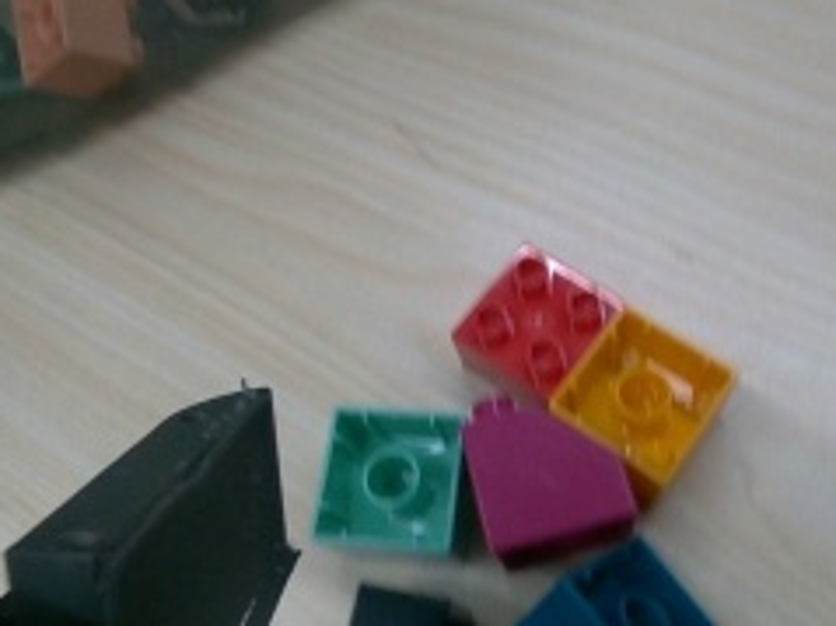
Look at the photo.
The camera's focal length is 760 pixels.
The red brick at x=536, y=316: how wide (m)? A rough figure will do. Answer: 0.03 meters
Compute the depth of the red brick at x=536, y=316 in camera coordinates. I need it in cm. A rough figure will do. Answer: 19 centimeters
